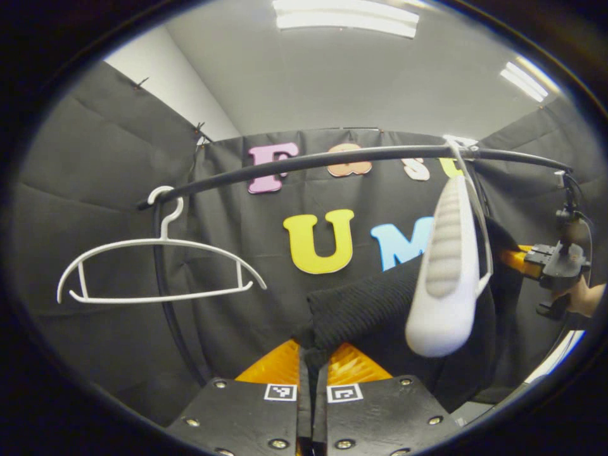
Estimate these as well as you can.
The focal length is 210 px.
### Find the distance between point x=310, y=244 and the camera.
approx. 88.0 centimeters

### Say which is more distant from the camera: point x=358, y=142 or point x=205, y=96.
point x=205, y=96

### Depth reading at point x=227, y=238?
approx. 93.0 centimeters

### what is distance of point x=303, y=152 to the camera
approx. 105.0 centimeters

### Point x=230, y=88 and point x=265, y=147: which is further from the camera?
point x=230, y=88

